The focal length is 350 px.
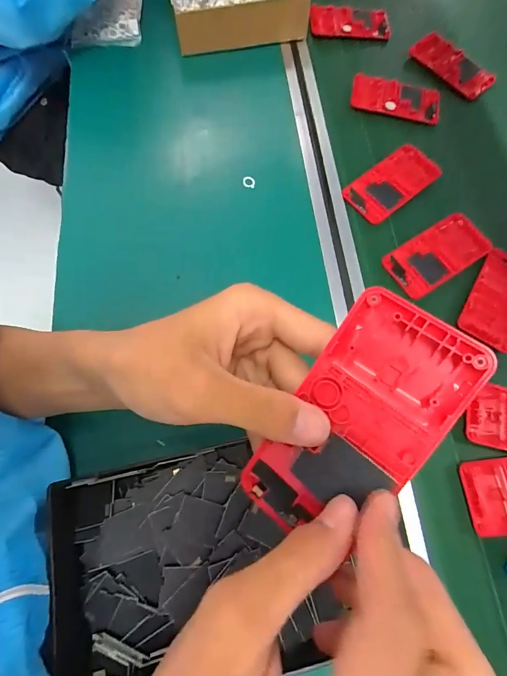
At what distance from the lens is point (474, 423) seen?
13.48 inches

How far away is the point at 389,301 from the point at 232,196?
0.658 metres

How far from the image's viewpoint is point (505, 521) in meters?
0.316

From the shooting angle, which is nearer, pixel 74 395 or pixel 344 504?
pixel 344 504

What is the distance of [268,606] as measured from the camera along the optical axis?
0.131 metres

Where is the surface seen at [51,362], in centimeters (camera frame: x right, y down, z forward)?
(-13.2, 1.6, 23.4)

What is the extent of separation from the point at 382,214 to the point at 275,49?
1.063 ft

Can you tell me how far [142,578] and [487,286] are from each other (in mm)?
441

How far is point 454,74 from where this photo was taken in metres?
0.507

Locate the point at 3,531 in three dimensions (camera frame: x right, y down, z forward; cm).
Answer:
(-16.7, 13.0, 24.2)

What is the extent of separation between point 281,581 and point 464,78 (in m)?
0.671

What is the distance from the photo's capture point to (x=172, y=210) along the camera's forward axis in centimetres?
77.5

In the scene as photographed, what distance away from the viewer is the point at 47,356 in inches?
9.31

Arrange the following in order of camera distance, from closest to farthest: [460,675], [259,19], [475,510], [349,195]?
[460,675], [475,510], [349,195], [259,19]

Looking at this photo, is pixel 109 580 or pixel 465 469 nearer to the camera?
pixel 109 580

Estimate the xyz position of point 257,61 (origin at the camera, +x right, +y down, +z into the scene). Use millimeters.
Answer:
(6, -413, 516)

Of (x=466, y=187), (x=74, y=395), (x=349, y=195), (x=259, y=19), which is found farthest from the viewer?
(x=466, y=187)

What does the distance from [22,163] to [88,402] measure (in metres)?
0.753

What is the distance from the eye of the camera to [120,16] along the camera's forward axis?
50.1cm

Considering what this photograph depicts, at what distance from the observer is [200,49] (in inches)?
19.73

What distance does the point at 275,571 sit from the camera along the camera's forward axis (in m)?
0.138

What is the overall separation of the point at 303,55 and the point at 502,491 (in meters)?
0.601
